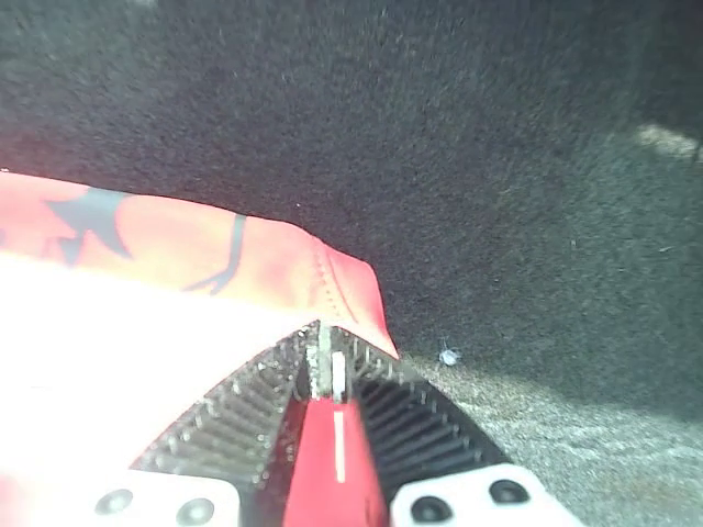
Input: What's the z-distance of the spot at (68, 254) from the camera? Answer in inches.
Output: 6 in.
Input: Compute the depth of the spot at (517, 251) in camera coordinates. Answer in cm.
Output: 20 cm.
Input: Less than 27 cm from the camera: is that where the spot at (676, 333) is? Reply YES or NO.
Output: YES.
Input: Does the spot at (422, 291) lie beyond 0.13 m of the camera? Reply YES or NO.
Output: YES.
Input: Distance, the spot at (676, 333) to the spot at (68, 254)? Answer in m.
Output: 0.23 m.
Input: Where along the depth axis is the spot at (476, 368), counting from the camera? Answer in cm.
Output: 21 cm.
